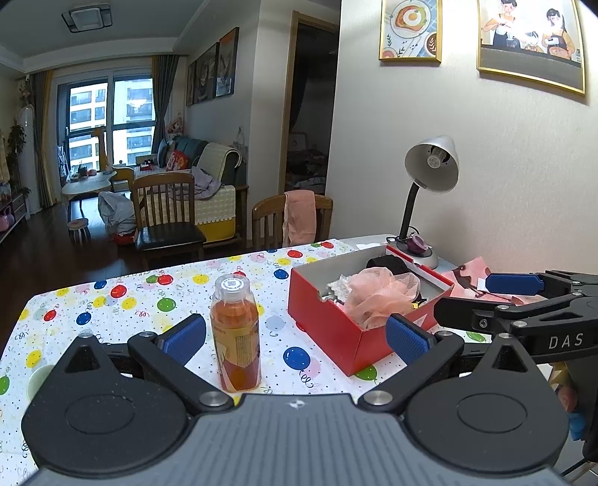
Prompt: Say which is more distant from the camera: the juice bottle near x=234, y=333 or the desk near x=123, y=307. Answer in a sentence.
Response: Of the juice bottle near x=234, y=333 and the desk near x=123, y=307, the one farther from the camera is the desk.

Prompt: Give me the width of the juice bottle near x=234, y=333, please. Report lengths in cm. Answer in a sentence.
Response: A grasp on the juice bottle near x=234, y=333 requires a jaw opening of about 6.0 centimetres.

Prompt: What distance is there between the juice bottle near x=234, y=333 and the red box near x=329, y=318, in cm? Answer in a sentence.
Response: From the juice bottle near x=234, y=333 to the red box near x=329, y=318 it is 17.5 centimetres.

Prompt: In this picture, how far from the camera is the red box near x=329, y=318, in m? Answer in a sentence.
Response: The red box near x=329, y=318 sits 0.447 metres from the camera.

